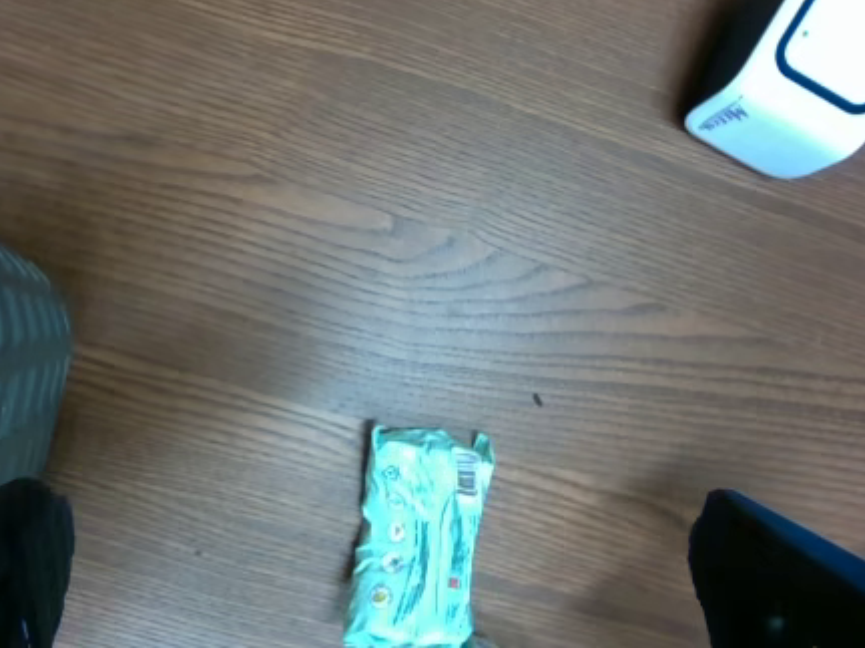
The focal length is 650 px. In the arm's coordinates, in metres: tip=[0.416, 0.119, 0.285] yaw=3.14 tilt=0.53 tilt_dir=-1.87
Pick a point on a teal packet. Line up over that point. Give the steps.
Teal packet: pixel (426, 474)
Going straight down, the gripper lands at: (288, 369)
Offset right in the image ≈ 0.078 m
Offset up in the image ≈ -0.058 m
Image right, in the arm's axes = (cos(yaw), sin(yaw)) = (cos(3.14), sin(3.14)) = (-1.000, 0.002)
Image up, in the arm's axes = (-sin(yaw), cos(yaw)) = (-0.002, -1.000)
Move = offset right × image right + offset up × image up = 0.078 × (-1.000, 0.002) + (-0.058) × (-0.002, -1.000) = (-0.078, 0.058) m
Target = tip + move = (0.416, 0.119) + (-0.078, 0.058) = (0.338, 0.177) m
Length of the move = √((-0.078)² + 0.058²) = 0.097 m
Lined up already (within 0.02 m)? 0.097 ≥ 0.02, so no
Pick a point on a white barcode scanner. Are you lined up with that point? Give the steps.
White barcode scanner: pixel (841, 19)
Going straight down, the gripper lands at: (288, 369)
Offset right in the image ≈ 0.299 m
Offset up in the image ≈ 0.197 m
Image right, in the arm's axes = (cos(yaw), sin(yaw)) = (cos(3.14), sin(3.14)) = (-1.000, 0.002)
Image up, in the arm's axes = (-sin(yaw), cos(yaw)) = (-0.002, -1.000)
Move = offset right × image right + offset up × image up = 0.299 × (-1.000, 0.002) + 0.197 × (-0.002, -1.000) = (-0.299, -0.196) m
Target = tip + move = (0.416, 0.119) + (-0.299, -0.196) = (0.117, -0.077) m
Length of the move = √((-0.299)² + (-0.196)²) = 0.358 m
Lined up (within 0.02 m)? 0.358 ≥ 0.02, so no
